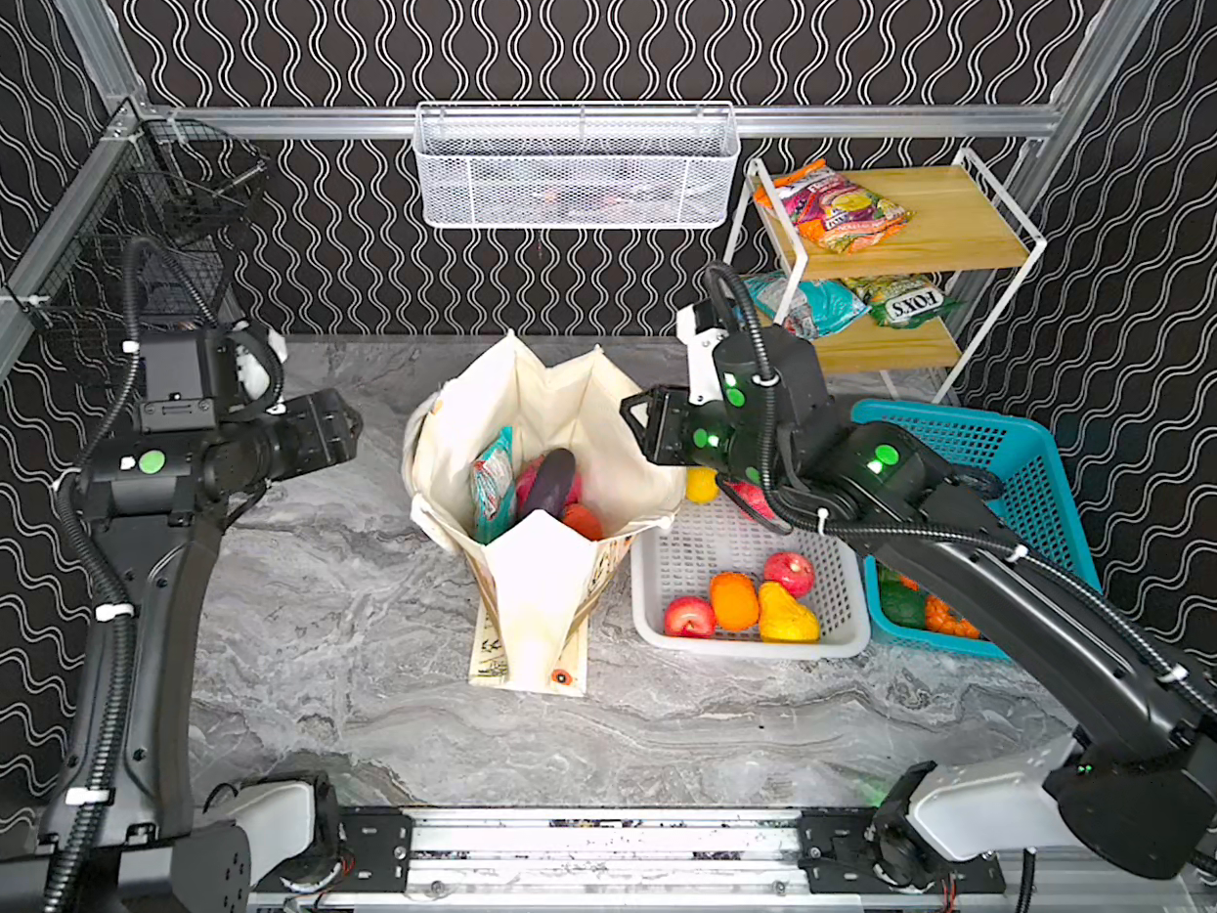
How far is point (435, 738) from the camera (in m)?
0.83
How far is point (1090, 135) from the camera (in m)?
0.92
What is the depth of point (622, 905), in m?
0.73
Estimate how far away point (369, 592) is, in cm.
94.6
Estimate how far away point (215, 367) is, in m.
0.54
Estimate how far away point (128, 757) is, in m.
0.39
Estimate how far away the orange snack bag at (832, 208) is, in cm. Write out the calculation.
Edge pixels: (777, 179), (887, 238)
Real size ≈ 14.9 cm
Size in pixels = √((887 − 777)² + (238 − 179)²) = 125 px
Focal length ≈ 730 px
Depth = focal length × real size / size in pixels = 730 × 14.9 / 125 = 87.0 cm
